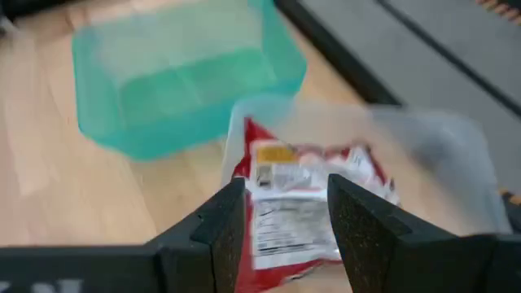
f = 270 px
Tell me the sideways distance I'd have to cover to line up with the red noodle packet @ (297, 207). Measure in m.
Right 0.013 metres.
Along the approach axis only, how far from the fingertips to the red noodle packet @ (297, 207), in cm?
Around 4.9 centimetres.
